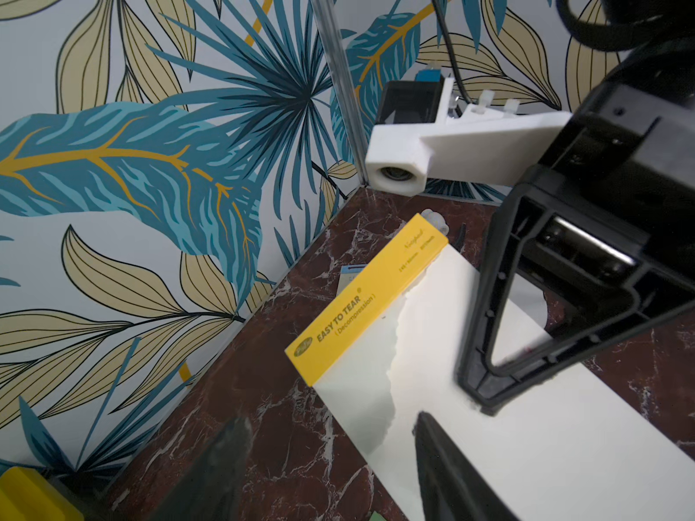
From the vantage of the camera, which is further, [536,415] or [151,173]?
[151,173]

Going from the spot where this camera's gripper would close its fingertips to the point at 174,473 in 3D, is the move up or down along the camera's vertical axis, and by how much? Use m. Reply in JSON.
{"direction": "down", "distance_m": 0.281}

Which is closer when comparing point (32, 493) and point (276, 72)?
point (32, 493)

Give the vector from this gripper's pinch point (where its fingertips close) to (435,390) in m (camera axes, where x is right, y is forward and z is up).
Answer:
(0.044, 0.034, -0.003)

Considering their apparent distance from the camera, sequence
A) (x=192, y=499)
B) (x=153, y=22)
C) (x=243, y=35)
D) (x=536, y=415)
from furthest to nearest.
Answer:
(x=243, y=35) → (x=153, y=22) → (x=536, y=415) → (x=192, y=499)

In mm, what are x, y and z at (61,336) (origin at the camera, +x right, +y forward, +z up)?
(-428, 408, -107)

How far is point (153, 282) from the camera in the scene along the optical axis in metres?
0.497

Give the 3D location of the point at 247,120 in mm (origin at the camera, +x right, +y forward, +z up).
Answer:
(-204, 575, 264)

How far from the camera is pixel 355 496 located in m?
0.388

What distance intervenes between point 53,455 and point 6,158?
420 mm

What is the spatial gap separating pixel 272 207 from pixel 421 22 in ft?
1.496

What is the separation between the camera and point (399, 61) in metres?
0.637

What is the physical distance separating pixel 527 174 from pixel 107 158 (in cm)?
52.8

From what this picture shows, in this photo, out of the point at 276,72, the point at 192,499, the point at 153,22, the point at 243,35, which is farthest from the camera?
the point at 276,72

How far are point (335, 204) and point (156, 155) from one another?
477 millimetres

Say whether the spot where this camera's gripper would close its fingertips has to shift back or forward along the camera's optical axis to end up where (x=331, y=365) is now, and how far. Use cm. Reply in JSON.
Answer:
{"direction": "forward", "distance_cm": 4.1}

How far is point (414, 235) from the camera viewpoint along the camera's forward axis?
0.143m

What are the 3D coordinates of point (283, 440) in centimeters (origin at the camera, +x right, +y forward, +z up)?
(-10.3, 45.8, -26.8)

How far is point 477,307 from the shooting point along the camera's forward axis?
0.128 m

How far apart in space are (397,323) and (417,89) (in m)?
0.107

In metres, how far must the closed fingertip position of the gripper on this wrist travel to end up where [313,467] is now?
0.404

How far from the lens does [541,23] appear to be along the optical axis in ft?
1.576

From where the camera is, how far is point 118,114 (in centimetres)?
40.9

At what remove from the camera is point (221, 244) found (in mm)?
586

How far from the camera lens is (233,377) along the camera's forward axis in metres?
0.557

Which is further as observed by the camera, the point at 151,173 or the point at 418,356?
the point at 151,173

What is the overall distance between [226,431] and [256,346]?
54.8 cm
